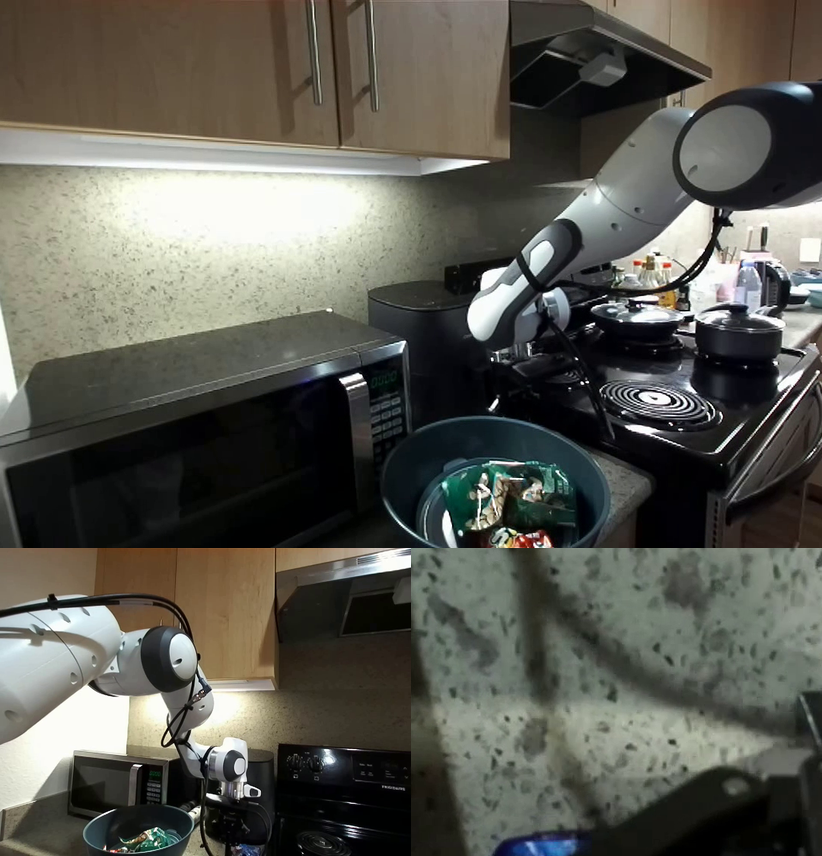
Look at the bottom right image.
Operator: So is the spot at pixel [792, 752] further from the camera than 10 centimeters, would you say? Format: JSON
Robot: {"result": true}
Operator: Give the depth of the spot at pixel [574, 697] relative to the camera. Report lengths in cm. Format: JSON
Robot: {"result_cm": 18.4}
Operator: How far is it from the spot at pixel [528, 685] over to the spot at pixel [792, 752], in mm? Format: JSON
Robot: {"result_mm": 71}
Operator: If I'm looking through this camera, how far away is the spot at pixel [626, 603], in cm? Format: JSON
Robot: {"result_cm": 17.5}
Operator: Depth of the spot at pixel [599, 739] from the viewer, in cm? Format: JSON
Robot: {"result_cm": 18.7}
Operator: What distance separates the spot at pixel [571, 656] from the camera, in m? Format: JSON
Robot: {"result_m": 0.181}
